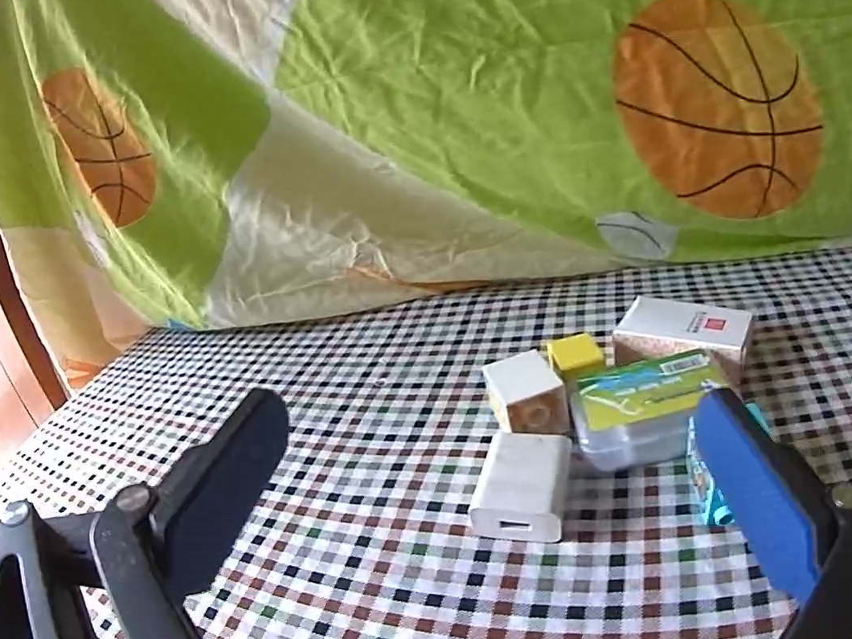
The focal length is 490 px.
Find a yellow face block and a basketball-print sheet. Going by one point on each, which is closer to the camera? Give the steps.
Yellow face block: at (573, 357), depth ~ 25.4 cm
Basketball-print sheet: at (323, 9), depth ~ 29.0 cm
Compare the depths: 25.4 < 29.0
Closer to the camera: yellow face block
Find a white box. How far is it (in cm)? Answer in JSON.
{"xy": [657, 328], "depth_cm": 26.6}
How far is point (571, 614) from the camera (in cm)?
14.3
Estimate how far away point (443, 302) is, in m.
0.393
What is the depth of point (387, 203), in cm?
36.8
